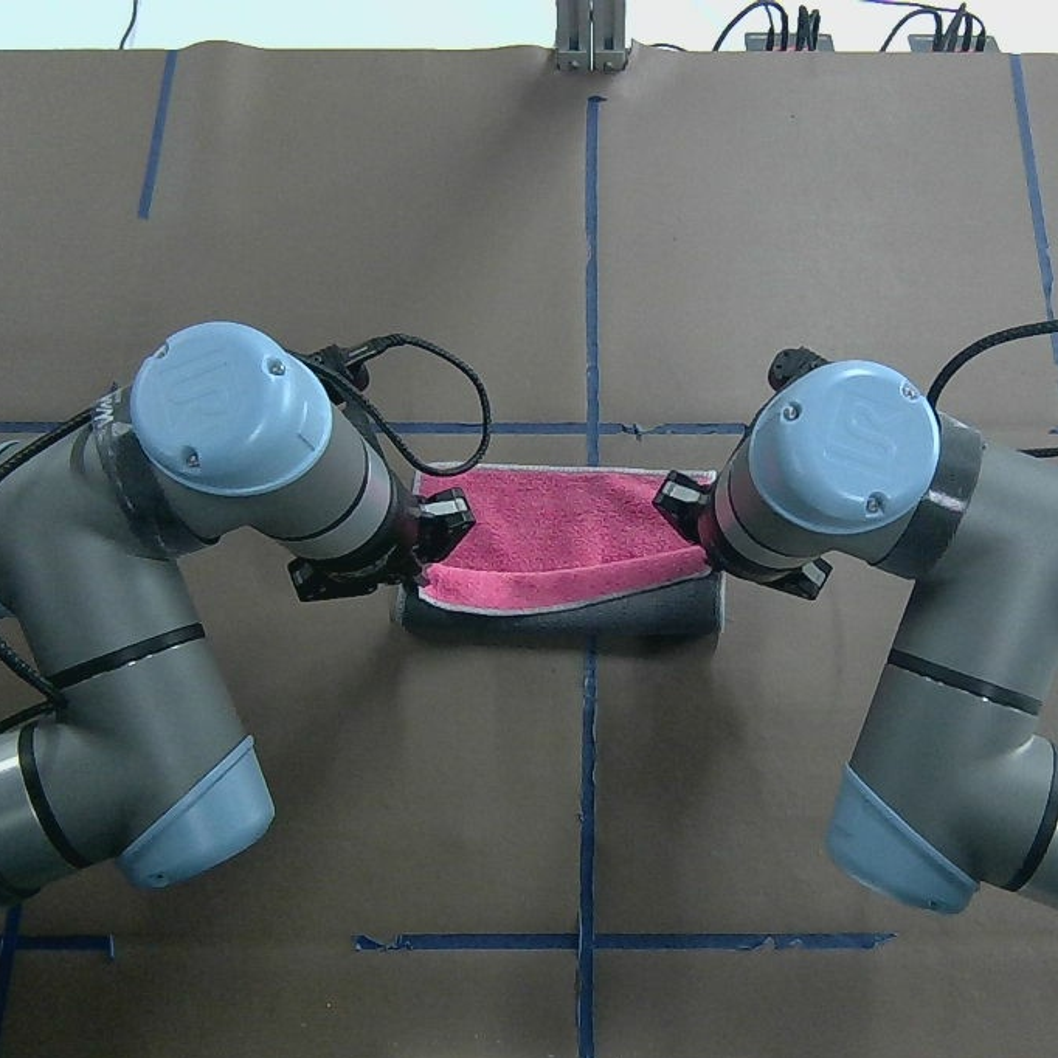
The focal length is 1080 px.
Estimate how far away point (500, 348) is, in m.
0.93
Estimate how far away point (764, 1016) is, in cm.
73.9
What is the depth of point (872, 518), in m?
0.48
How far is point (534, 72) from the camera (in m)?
1.02
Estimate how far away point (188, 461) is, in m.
0.47
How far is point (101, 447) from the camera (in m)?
0.49
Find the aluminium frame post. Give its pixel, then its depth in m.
(590, 34), 0.992 m
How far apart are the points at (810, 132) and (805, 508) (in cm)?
65.2
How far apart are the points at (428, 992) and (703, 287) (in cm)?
60.6
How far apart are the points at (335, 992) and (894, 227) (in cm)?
77.4
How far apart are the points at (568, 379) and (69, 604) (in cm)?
49.9
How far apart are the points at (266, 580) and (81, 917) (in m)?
0.27
